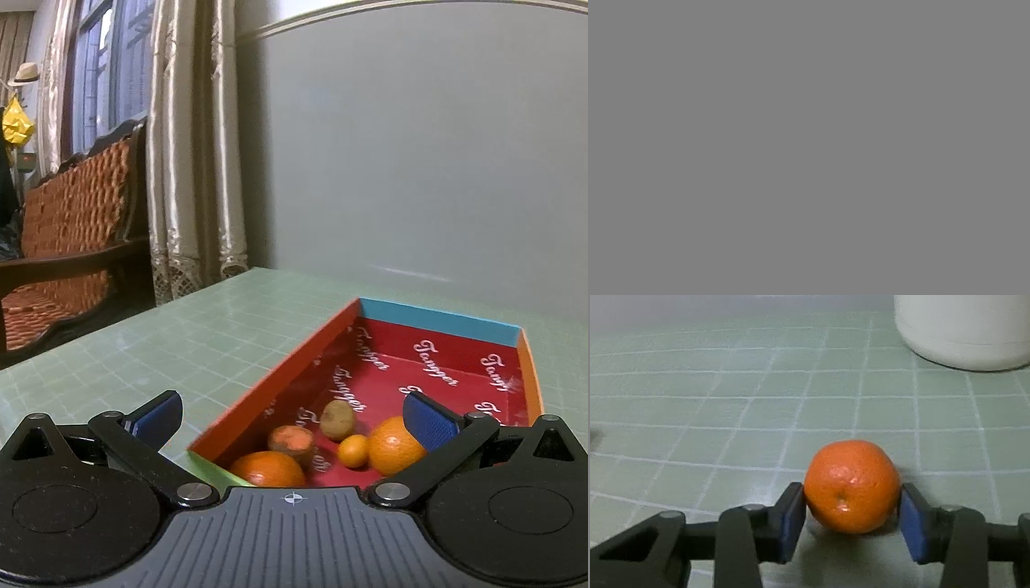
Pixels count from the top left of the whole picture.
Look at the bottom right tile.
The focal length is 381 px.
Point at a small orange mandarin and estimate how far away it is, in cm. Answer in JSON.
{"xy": [851, 486], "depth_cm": 12.3}
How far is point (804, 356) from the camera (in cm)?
29.0
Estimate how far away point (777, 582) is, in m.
0.14
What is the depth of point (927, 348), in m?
0.26
